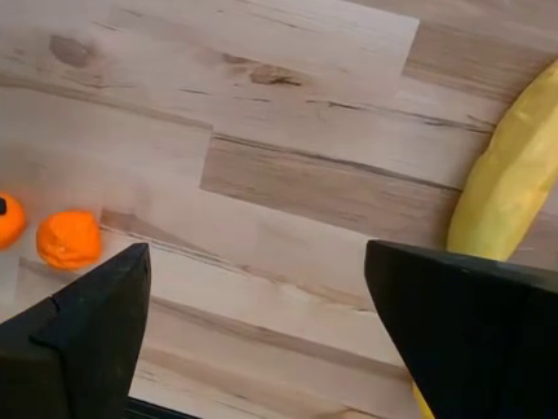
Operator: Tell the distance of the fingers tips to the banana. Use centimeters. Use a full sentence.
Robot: The straight-line distance between the gripper tips and the banana is 19.3 centimeters.
